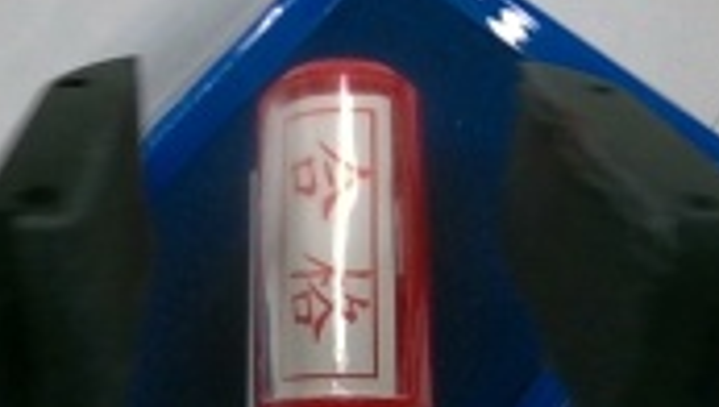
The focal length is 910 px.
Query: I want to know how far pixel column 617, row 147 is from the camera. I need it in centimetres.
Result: approx. 9.4 cm
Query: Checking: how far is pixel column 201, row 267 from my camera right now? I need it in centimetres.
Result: approx. 14.6 cm
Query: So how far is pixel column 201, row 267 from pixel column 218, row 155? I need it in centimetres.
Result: approx. 2.0 cm
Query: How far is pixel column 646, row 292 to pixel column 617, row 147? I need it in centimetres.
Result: approx. 1.8 cm
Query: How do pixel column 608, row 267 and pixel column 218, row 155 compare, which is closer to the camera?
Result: pixel column 608, row 267
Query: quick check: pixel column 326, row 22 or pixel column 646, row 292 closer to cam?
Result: pixel column 646, row 292
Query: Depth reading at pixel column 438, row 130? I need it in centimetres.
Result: approx. 15.7 cm
